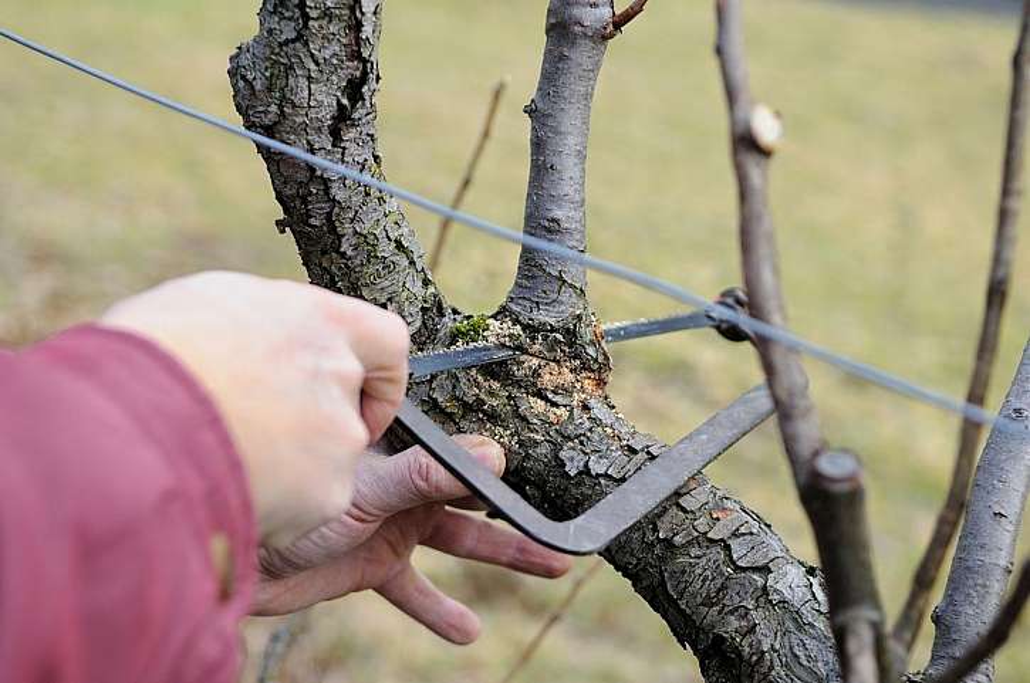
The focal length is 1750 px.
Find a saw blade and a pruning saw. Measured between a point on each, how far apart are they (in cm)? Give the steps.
Saw blade: at (507, 352), depth ≈ 91.5 cm
Pruning saw: at (622, 496), depth ≈ 83.3 cm
Offset across the image ≈ 8.7 cm
Depth offset = 91.5 - 83.3 = 8.2 cm
Straight-line distance = sqrt(offset across the image^2 + depth offset^2) = sqrt(8.7^2 + 8.2^2) = 12.0 cm
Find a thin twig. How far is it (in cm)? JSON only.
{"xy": [469, 171], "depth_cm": 120.1}
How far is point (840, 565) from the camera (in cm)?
66.5
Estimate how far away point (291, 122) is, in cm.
84.4
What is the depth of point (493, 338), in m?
0.923
